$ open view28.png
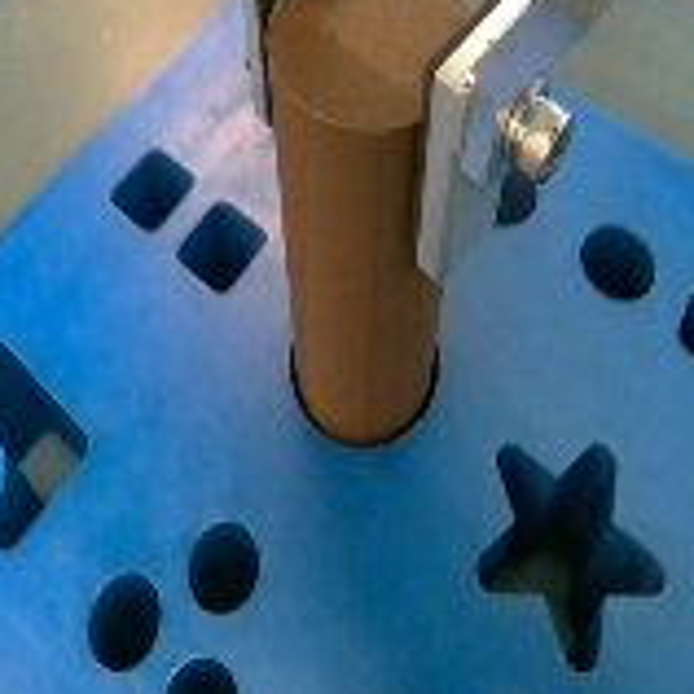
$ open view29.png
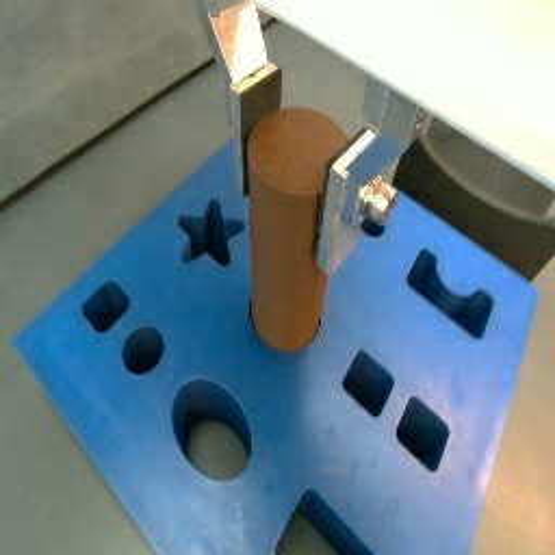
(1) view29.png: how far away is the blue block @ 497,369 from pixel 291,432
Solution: 12.4 centimeters.
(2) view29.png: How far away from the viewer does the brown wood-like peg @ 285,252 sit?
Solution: 13.9 centimeters.
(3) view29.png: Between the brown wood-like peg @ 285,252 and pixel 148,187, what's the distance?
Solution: 21.9 centimeters.
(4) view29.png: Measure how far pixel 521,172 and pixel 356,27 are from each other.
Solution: 31.8 centimeters.
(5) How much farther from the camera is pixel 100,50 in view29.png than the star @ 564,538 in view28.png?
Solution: 10.8 centimeters.
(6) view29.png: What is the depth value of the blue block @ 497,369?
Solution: 19.4 centimeters.
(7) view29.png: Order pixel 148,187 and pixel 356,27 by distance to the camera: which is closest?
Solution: Pixel 356,27.
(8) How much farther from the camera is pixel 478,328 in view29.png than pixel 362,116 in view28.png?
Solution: 9.8 centimeters.
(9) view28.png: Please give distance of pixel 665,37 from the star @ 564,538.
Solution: 20.7 centimeters.
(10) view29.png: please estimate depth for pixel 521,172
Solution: 31.4 centimeters.
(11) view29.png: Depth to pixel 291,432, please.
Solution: 17.2 centimeters.
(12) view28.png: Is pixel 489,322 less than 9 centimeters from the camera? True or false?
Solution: False.
